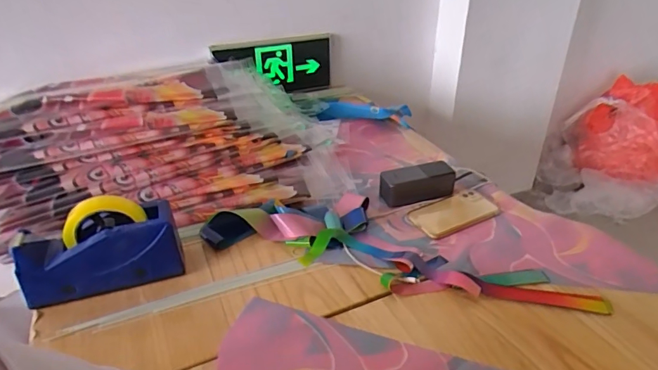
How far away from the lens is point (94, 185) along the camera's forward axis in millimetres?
747

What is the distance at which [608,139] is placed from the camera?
5.171 ft

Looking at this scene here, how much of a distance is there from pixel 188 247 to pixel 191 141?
22.0cm

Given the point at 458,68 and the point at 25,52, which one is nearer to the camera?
the point at 25,52

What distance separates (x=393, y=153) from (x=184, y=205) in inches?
17.51

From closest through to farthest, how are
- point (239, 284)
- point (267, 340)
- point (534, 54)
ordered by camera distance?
point (267, 340) → point (239, 284) → point (534, 54)

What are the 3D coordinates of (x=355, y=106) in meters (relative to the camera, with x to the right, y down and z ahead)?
(0.064, -0.191, 1.072)

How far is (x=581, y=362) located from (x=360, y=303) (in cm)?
27.1

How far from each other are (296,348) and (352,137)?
1.894ft

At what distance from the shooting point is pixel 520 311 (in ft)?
1.904

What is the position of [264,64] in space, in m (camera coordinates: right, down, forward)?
(-0.169, -0.317, 1.157)

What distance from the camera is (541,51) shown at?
148.7 cm

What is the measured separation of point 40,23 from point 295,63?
23.37 inches

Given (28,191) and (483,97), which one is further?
(483,97)

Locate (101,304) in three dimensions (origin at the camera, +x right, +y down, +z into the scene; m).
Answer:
(-0.311, 0.163, 0.602)

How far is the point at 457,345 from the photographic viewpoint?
1.779 feet

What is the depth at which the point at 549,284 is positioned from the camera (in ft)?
2.029

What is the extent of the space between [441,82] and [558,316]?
3.574 feet

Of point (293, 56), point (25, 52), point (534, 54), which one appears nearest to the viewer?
point (25, 52)

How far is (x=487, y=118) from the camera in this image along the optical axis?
1600 millimetres

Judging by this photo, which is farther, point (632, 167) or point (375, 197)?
point (632, 167)

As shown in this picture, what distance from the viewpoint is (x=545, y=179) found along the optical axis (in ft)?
5.640

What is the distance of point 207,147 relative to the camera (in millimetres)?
825
